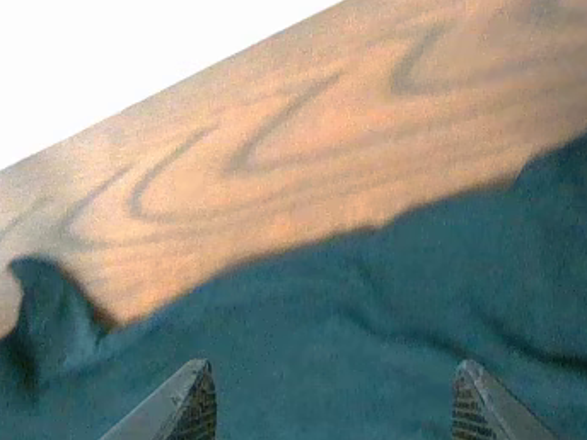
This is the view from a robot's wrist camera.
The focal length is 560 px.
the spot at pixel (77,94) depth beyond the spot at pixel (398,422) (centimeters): 20.1
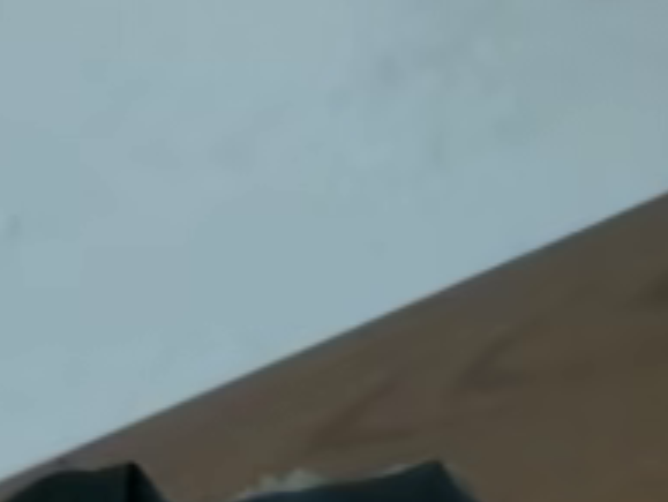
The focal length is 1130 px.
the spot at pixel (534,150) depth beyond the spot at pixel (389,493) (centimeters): 30.0
